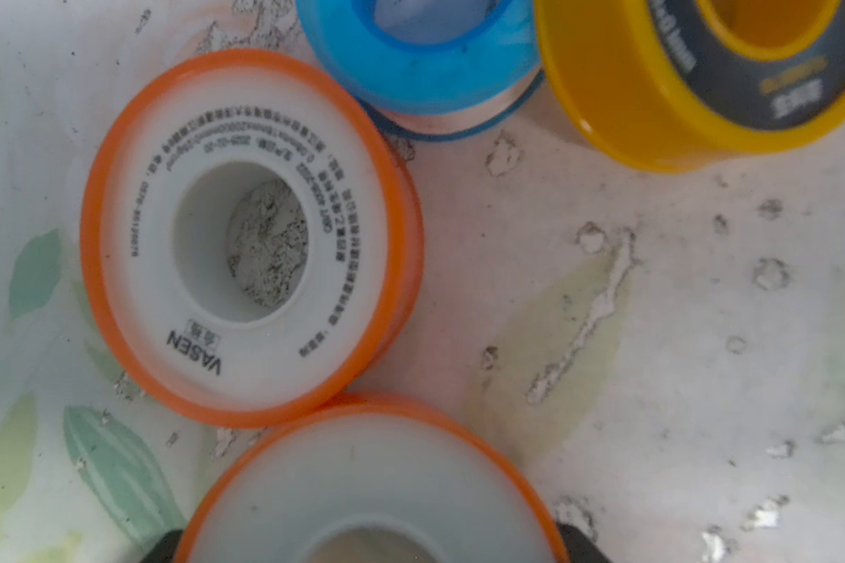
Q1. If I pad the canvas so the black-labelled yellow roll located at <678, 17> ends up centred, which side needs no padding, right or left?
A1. left

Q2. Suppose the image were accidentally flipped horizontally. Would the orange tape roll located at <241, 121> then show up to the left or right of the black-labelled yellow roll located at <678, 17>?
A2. right

